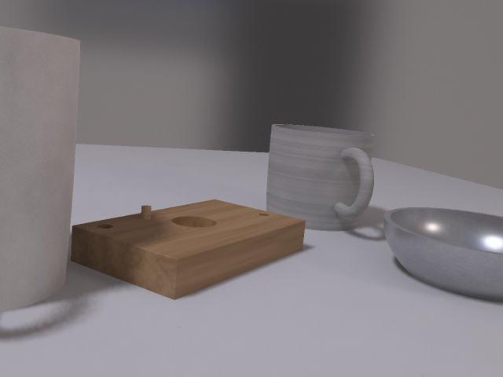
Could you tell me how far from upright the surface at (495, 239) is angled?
29°
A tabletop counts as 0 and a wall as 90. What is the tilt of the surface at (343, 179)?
89°
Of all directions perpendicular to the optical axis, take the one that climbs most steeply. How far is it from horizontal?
80°
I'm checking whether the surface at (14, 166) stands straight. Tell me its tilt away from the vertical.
1°
